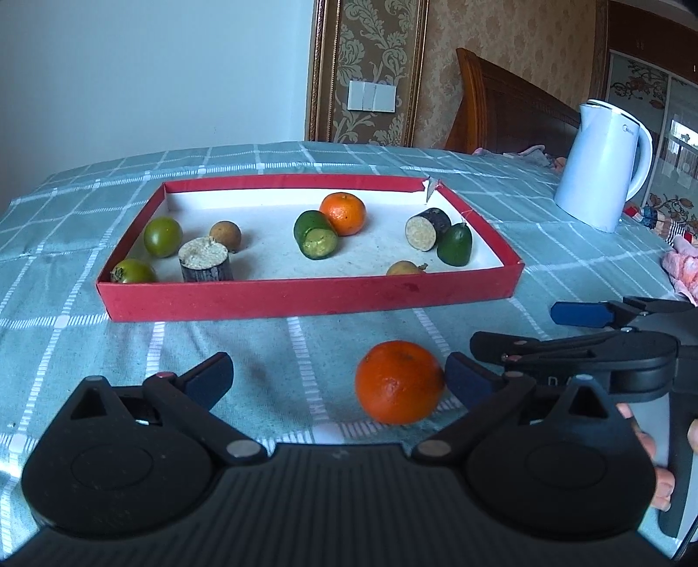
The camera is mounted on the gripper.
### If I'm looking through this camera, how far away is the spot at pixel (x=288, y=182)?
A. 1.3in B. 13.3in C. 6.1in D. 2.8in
B.

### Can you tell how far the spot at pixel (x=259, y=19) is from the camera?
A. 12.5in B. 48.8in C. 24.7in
C.

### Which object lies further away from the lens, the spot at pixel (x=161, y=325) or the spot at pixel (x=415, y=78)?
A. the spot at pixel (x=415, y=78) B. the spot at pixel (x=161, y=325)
A.

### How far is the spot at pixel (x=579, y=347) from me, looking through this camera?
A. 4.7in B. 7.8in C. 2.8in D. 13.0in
A.

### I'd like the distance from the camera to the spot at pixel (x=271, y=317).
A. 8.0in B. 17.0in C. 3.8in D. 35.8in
A.

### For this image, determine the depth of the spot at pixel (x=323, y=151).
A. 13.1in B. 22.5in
B.

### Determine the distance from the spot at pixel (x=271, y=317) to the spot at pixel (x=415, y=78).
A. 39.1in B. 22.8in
A.

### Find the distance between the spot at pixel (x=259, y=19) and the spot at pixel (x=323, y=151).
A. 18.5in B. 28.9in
A.

